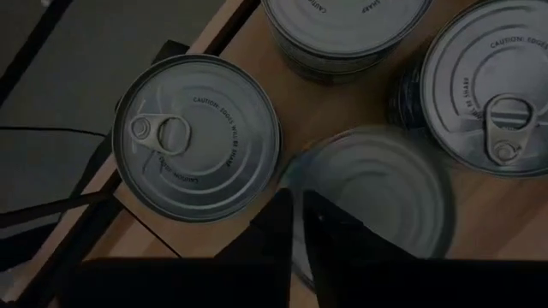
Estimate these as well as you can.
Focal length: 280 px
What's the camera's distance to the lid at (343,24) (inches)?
Its depth is about 5.2 inches.
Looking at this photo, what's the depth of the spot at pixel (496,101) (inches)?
I'd estimate 5.0 inches.
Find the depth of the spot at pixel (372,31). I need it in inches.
5.1 inches or so.
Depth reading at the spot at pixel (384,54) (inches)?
The spot at pixel (384,54) sits about 5.7 inches away.
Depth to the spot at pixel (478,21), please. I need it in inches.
The spot at pixel (478,21) sits about 5.0 inches away.
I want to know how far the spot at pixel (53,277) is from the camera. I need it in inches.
Roughly 10.1 inches.
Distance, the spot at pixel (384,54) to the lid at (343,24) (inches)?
It's about 1.2 inches.
